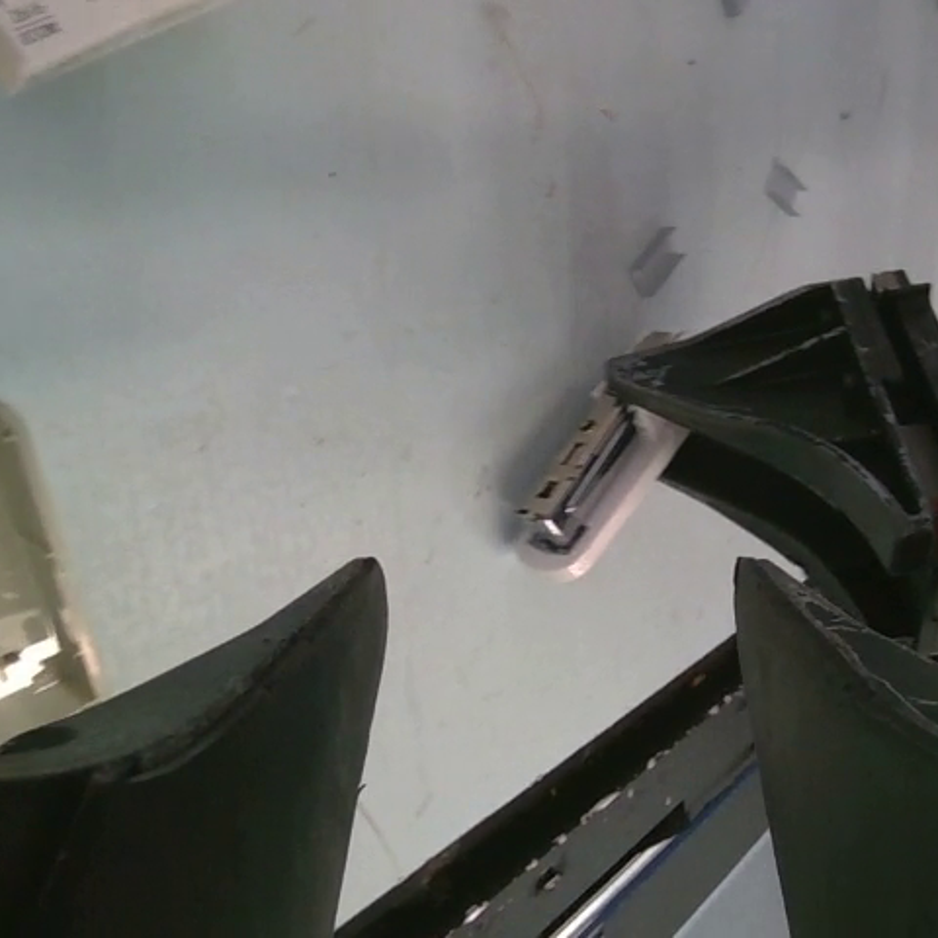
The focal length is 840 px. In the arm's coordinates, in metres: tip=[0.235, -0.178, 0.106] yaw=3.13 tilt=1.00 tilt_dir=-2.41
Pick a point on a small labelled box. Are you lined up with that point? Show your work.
Small labelled box: pixel (30, 40)
Spot straight below the gripper: (260, 473)
Offset right in the image ≈ -0.046 m
Offset up in the image ≈ 0.089 m
Image right, in the arm's axes = (cos(yaw), sin(yaw)) = (cos(3.13), sin(3.13)) = (-1.000, 0.012)
Image up, in the arm's axes = (-sin(yaw), cos(yaw)) = (-0.012, -1.000)
Move = offset right × image right + offset up × image up = -0.046 × (-1.000, 0.012) + 0.089 × (-0.012, -1.000) = (0.045, -0.090) m
Goal = tip + move = (0.235, -0.178) + (0.045, -0.090) = (0.280, -0.268) m
Length of the move = √(0.045² + (-0.090)²) = 0.101 m
Lined up (within 0.02 m)? 0.101 ≥ 0.02, so no
